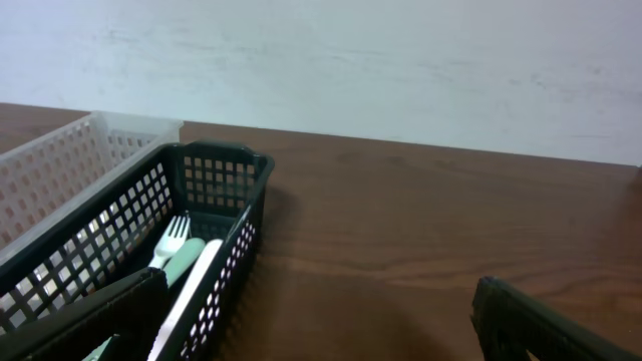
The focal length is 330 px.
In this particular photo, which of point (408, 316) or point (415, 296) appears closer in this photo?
point (408, 316)

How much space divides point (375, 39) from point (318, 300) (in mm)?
414

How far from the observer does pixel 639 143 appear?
579mm

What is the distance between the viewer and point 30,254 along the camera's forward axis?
0.209 meters

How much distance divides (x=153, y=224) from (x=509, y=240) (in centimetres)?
40.5

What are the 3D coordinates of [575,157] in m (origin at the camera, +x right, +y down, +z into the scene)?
(0.481, -0.040, 0.603)

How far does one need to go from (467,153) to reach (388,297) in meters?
0.387

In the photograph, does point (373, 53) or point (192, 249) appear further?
point (373, 53)

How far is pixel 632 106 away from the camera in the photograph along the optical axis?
54.7cm

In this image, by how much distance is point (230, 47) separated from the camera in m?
0.547

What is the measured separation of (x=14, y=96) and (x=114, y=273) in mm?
594

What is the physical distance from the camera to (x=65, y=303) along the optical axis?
0.236 m

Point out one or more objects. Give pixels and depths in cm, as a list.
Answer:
- pale wall [402,60]: 53.6 cm
- white basket [60,159]: 35.7 cm
- black basket [217,186]: 36.7 cm

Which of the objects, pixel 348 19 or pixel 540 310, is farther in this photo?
pixel 348 19

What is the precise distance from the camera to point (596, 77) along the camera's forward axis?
1.728 feet

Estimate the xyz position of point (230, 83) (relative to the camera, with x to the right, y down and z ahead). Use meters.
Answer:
(-0.157, -0.171, 0.580)

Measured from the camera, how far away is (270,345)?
257mm

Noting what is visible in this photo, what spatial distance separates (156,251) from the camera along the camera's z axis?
1.037 ft
